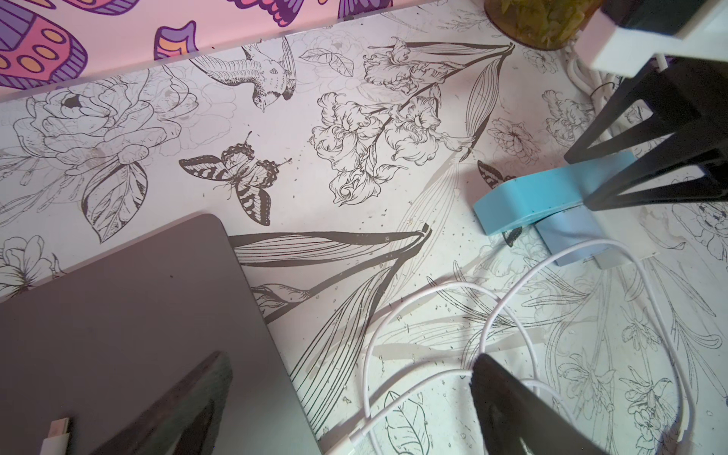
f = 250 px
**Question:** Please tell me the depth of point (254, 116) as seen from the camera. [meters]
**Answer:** Its depth is about 0.257 meters.

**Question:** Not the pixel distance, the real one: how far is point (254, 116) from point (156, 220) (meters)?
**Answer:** They're about 0.126 meters apart.

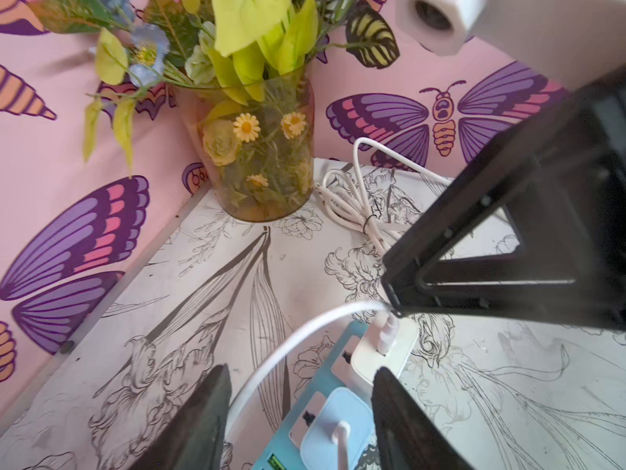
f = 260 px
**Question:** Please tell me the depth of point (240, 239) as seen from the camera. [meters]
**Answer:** Its depth is about 0.337 meters.

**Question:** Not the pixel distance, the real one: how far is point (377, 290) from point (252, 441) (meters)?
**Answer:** They're about 0.168 meters apart.

